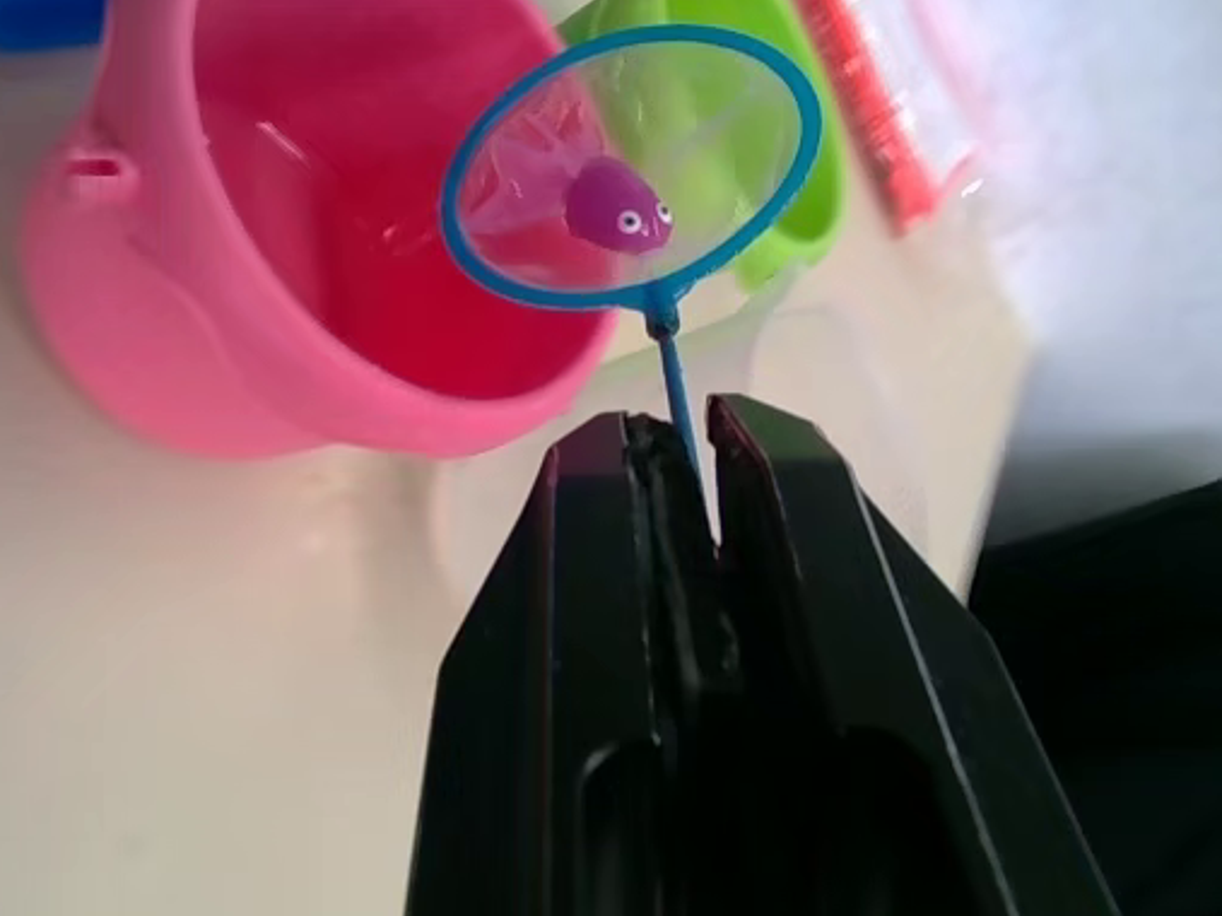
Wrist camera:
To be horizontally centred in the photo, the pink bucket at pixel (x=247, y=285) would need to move right.
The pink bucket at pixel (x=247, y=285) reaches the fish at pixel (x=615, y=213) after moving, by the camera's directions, 2.3 in right, 0.6 in up and 1.1 in forward.
